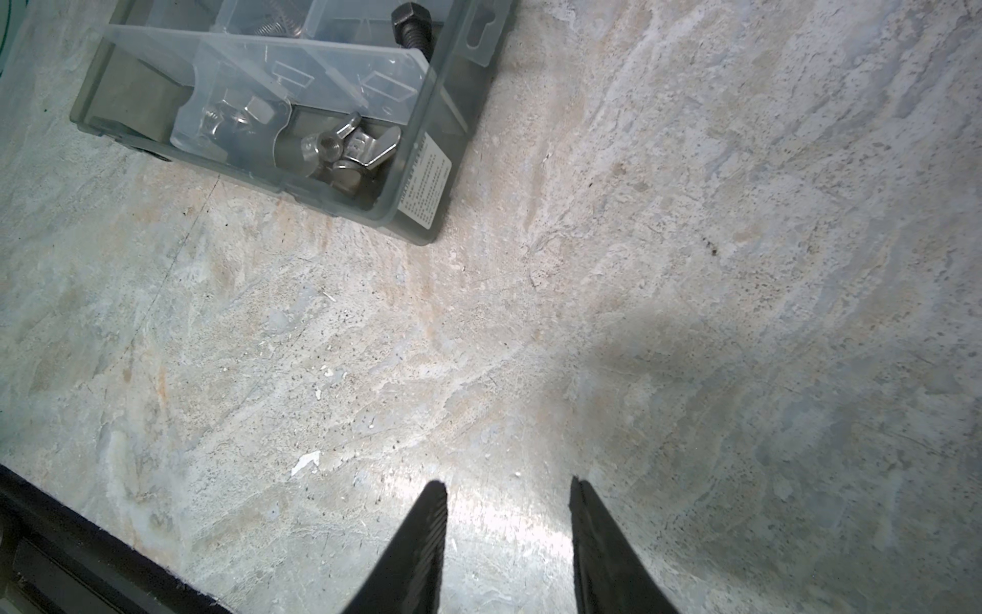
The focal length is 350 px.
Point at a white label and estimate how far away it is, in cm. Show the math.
Location: (431, 169)
Endpoints: (413, 219), (438, 147)
Span in the image = √((438 − 413)² + (219 − 147)²) = 76 px
Physical span ≈ 3.4 cm
Depth = focal length × physical span ÷ span in the image = 350 × 3.4 ÷ 76 = 15.7 cm
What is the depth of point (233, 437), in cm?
21.3
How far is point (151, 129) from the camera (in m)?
0.28
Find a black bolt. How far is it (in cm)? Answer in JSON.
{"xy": [417, 22], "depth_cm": 19.4}
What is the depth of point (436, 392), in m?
0.17
